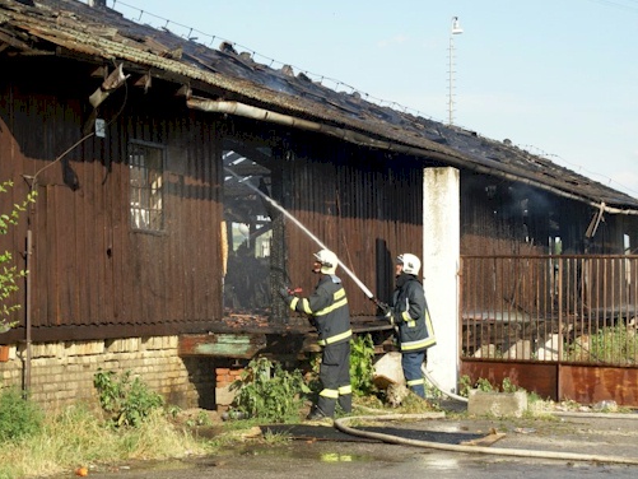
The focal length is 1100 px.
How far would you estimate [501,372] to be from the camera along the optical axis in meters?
16.5

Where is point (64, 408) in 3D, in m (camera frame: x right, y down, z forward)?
(-2.71, 1.80, 11.74)

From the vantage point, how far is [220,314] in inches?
570

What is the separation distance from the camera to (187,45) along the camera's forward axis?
18217mm

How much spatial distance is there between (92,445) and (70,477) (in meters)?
1.14

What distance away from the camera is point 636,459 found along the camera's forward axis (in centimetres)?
1013

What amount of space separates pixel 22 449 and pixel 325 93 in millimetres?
13391

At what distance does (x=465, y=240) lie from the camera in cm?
2189

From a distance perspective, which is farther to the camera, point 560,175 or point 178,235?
point 560,175

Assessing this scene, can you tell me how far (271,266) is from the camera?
15773mm

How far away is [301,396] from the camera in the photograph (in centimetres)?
1414

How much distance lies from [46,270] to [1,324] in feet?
4.28

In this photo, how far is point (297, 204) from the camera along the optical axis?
16.1 m

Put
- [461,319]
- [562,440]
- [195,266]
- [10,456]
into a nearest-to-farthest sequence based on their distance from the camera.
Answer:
1. [10,456]
2. [562,440]
3. [195,266]
4. [461,319]

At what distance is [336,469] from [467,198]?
1317 centimetres

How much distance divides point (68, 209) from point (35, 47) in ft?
6.91

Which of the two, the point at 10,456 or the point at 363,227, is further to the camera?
the point at 363,227

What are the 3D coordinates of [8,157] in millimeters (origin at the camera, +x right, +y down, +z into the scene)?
(-3165, -837, 11225)

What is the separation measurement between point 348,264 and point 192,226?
13.1ft

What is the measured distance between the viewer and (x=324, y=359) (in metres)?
13.2

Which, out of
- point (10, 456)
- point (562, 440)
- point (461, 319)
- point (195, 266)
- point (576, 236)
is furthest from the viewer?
point (576, 236)

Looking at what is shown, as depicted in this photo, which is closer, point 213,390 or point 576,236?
point 213,390

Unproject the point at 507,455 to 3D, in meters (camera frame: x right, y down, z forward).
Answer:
(1.79, 2.05, 10.47)
